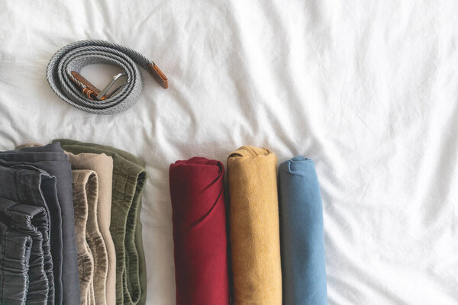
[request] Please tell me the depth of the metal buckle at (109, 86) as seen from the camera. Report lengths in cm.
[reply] 51.7 centimetres
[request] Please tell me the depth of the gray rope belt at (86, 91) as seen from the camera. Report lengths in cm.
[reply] 51.3 centimetres
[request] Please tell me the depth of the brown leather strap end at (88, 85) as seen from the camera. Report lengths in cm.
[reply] 52.1 centimetres
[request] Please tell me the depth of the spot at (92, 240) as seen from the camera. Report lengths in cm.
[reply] 46.1 centimetres
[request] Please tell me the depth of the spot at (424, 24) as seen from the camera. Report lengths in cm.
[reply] 51.9 centimetres
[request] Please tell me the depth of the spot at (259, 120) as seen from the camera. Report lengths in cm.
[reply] 53.8 centimetres
